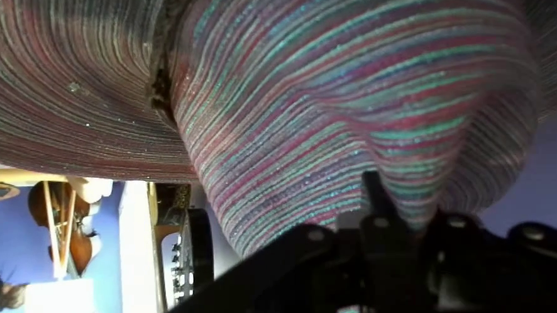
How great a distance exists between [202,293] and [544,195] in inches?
14.31

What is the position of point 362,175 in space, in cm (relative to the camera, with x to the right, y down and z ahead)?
(2.7, 0.6, 14.6)

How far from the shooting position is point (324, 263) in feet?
0.38

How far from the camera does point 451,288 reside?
0.360 feet

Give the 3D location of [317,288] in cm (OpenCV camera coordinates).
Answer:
(1.0, 3.4, 11.9)

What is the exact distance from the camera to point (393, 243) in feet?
0.37

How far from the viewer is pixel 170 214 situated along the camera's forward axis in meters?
1.36

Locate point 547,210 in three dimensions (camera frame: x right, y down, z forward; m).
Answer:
(0.225, 0.045, 0.371)

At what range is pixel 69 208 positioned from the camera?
3871mm

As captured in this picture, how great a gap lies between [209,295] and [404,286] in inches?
1.59

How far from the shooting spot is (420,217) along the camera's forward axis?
0.436ft

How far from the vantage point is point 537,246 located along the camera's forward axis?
11.1cm

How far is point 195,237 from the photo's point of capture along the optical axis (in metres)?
1.00

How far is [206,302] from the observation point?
0.10 m
